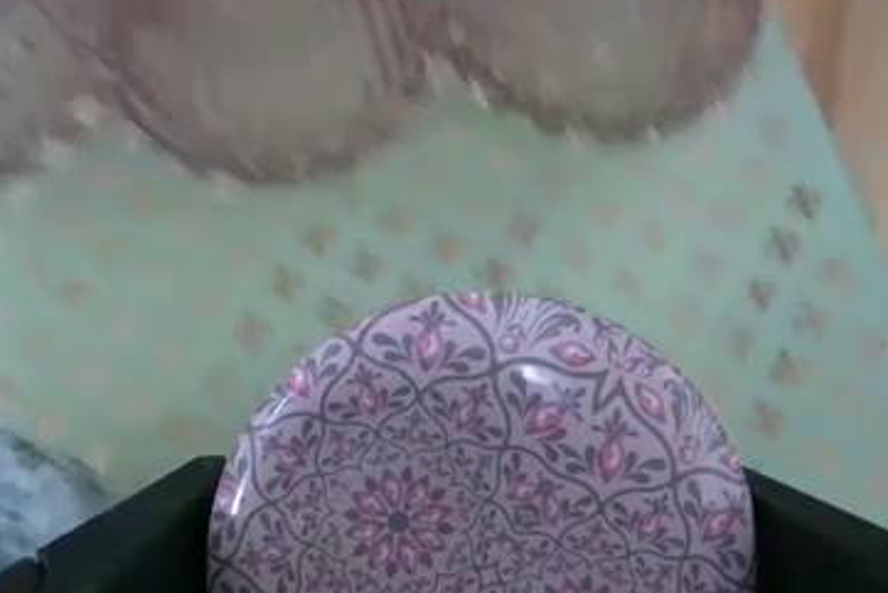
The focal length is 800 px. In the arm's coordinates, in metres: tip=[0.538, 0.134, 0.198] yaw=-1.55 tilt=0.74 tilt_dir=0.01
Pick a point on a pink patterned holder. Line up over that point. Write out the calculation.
Pink patterned holder: pixel (480, 537)
Spot straight below the gripper: (469, 492)
Error right in the image: about -0.001 m
Error up in the image: about -0.010 m
Image right, in the arm's axes = (cos(yaw), sin(yaw)) = (cos(-1.55), sin(-1.55)) = (0.021, -1.000)
Image up, in the arm's axes = (-sin(yaw), cos(yaw)) = (1.000, 0.021)
Move = error right * image right + error up * image up = -0.001 * (0.021, -1.000) + (-0.010) * (1.000, 0.021) = (-0.010, 0.001) m
Target = tip + move = (0.538, 0.134) + (-0.010, 0.001) = (0.528, 0.135) m
Distance to move = sqrt((-0.010)^2 + 0.001^2) = 0.010 m
Lined up to begin with (within 0.02 m)? 0.010 < 0.02, so yes
